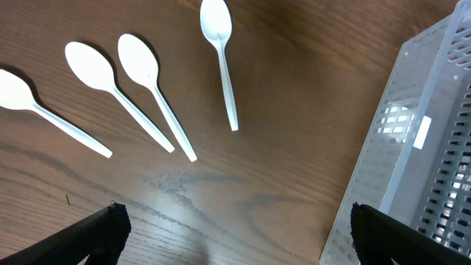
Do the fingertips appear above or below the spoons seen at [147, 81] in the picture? In the picture, the fingertips are below the spoons seen at [147, 81].
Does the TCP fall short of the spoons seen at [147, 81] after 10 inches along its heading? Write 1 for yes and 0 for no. 0
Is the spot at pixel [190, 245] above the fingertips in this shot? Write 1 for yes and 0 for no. 0.
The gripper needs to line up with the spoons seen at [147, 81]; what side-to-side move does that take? 10.8 centimeters to the left or so.
